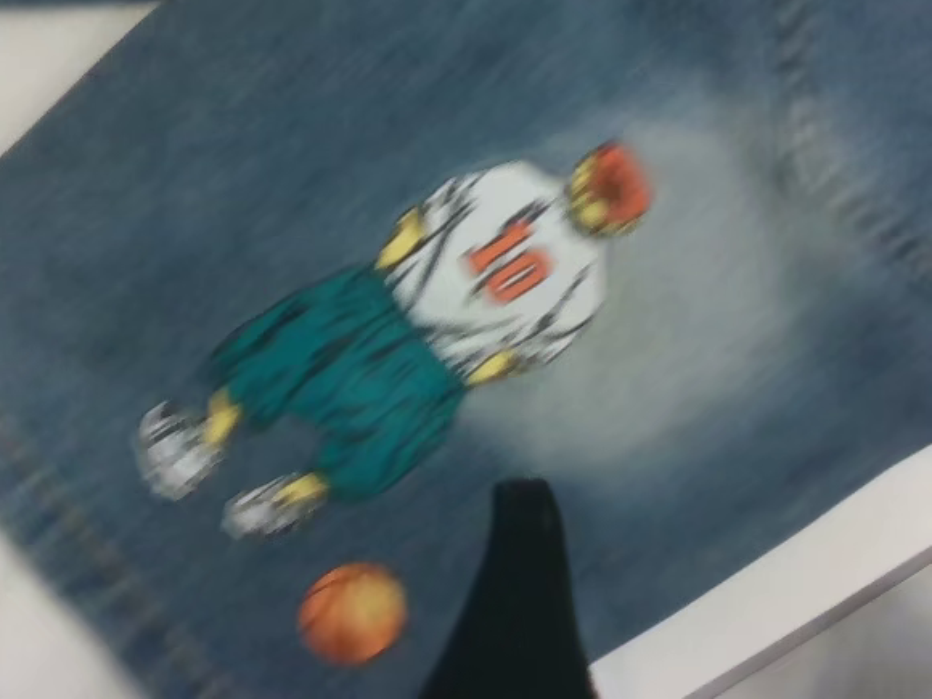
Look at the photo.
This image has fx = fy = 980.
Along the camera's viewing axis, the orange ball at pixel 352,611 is 278 mm out.
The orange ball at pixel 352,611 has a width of 31 mm.
